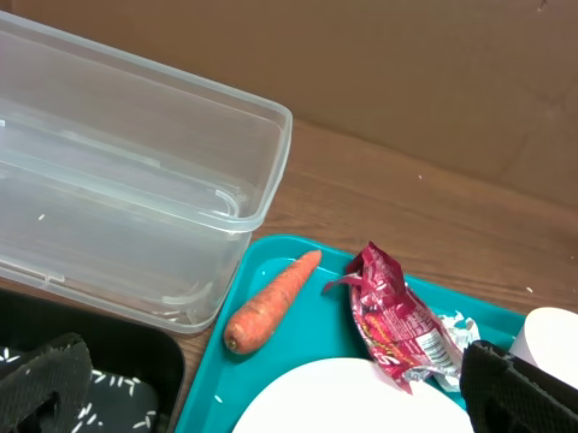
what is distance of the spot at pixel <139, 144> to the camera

37.7 cm.

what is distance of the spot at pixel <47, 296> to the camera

25.1 cm.

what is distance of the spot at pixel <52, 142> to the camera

36.8 cm.

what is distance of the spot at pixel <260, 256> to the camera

33.5 cm.

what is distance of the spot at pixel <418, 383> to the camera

25.5 cm.

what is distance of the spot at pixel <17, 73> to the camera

34.5 cm.

